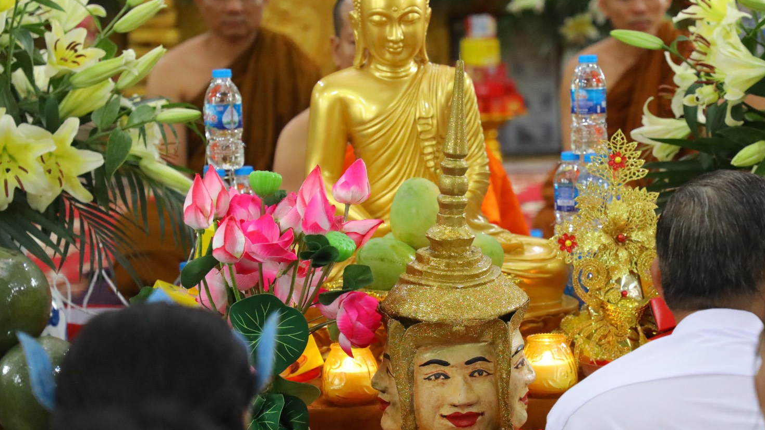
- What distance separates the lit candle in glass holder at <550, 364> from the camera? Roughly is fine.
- 2.6 metres
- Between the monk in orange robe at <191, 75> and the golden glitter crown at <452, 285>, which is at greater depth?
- The monk in orange robe
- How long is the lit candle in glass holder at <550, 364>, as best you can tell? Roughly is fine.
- 0.1 metres
